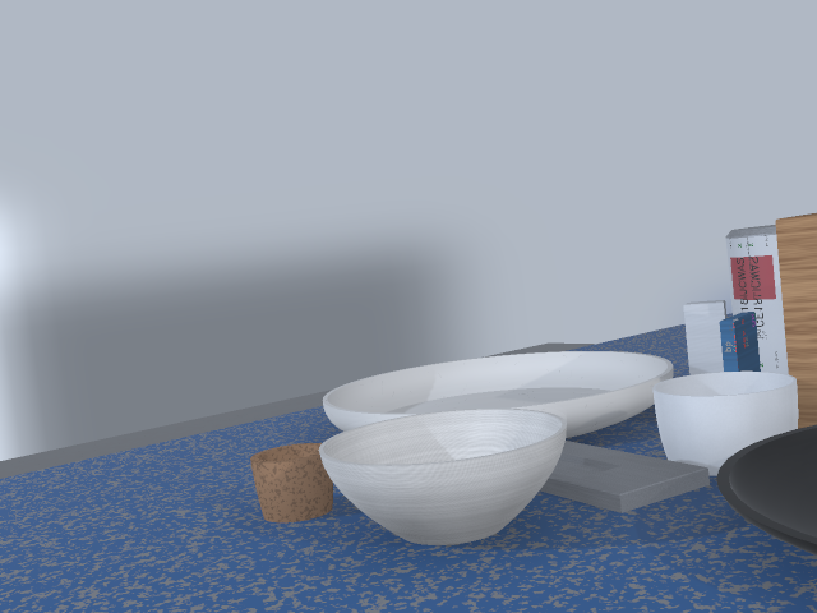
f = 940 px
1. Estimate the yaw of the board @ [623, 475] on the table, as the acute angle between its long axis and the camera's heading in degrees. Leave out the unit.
30
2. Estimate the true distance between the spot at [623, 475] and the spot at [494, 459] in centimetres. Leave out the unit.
10.2
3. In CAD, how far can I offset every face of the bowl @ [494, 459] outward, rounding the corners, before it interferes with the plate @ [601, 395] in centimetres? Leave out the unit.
6.1
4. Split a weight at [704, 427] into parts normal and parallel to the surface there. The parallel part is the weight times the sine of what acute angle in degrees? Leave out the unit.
86
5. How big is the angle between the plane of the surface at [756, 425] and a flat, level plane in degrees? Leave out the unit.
86
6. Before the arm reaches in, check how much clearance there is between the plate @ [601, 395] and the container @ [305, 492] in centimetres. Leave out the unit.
7.2
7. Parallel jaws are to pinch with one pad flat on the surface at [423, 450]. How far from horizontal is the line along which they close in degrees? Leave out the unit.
32
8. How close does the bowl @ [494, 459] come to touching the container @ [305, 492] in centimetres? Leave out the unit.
1.9
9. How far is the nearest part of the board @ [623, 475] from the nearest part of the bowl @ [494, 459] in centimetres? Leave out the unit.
2.0
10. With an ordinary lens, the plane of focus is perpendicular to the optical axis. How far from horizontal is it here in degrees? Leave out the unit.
86
